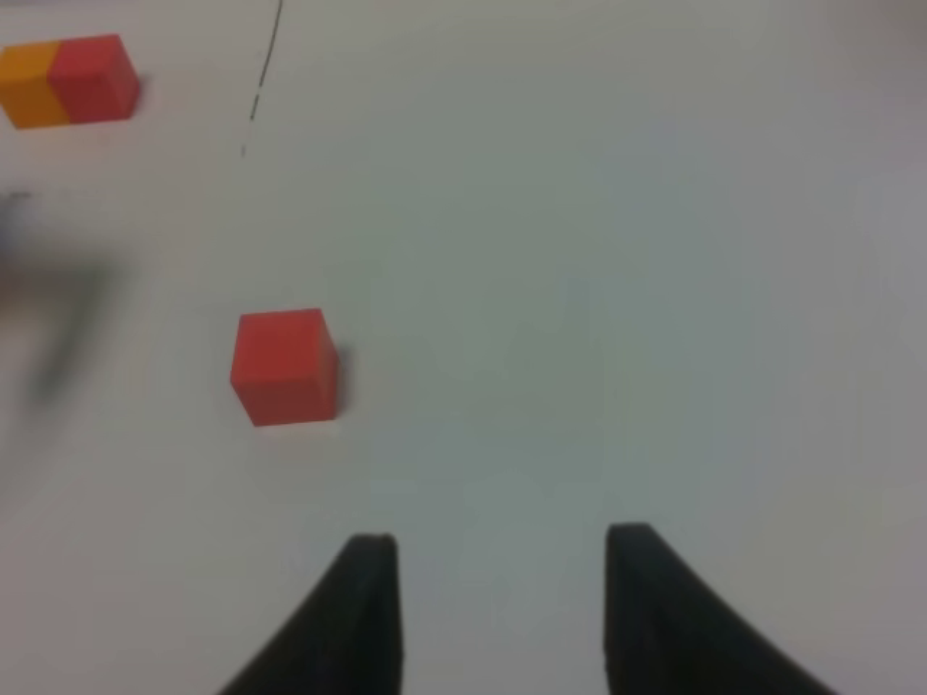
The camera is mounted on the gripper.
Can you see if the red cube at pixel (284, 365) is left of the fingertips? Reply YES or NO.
YES
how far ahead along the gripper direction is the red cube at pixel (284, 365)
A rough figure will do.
25 cm
